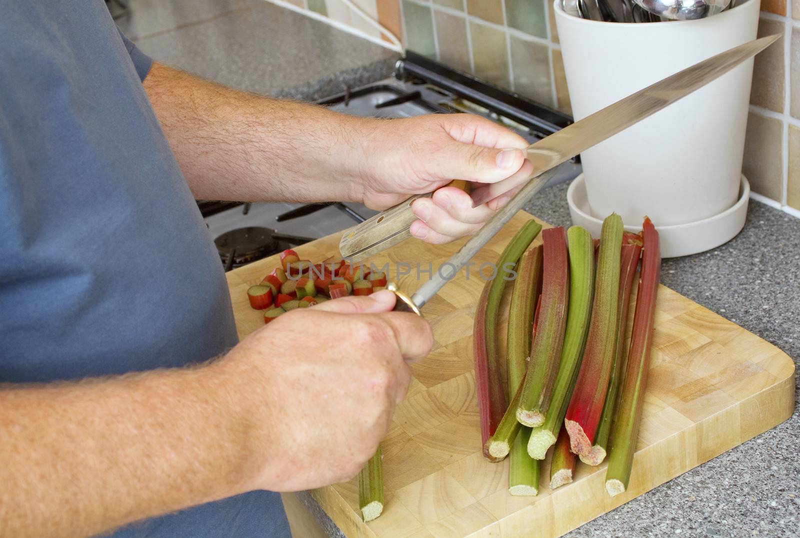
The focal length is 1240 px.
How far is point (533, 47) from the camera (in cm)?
149.7
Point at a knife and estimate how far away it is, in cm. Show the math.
Pixel: (557, 146)
Edges: (342, 255), (778, 37)
Span in pixels = √((778 - 342)² + (255 - 37)²) = 487 px
Physical span ≈ 37.0 cm
Distance = focal length · physical span / span in pixels = 1240 · 37.0 / 487 = 94.2 cm
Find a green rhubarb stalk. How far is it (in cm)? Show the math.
Pixel: (634, 369)
Edges: (615, 494), (651, 222)
Span in pixels = √((651 - 615)² + (494 - 222)²) = 274 px
Physical span ≈ 21.4 cm
Distance = focal length · physical span / span in pixels = 1240 · 21.4 / 274 = 96.8 cm
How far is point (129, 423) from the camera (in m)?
0.74
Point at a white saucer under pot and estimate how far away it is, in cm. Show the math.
Pixel: (672, 233)
Edges: (570, 212), (741, 229)
Span in pixels = √((741 - 570)² + (229 - 212)²) = 172 px
Physical span ≈ 16.2 cm
Distance = focal length · physical span / span in pixels = 1240 · 16.2 / 172 = 116.8 cm
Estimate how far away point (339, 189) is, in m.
1.13
